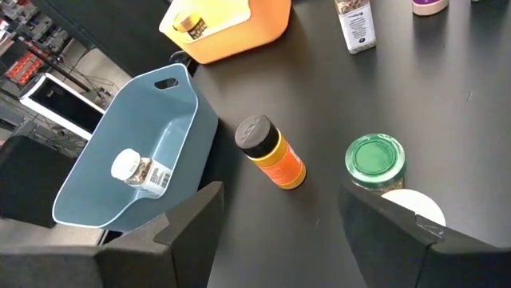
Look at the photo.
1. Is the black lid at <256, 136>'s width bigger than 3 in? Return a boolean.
False
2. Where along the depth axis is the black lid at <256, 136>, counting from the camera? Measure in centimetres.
About 27.3 cm.
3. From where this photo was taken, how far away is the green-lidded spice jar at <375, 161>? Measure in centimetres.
About 20.2 cm.
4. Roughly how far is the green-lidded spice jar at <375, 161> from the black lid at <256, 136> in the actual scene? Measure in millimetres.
About 120 mm.
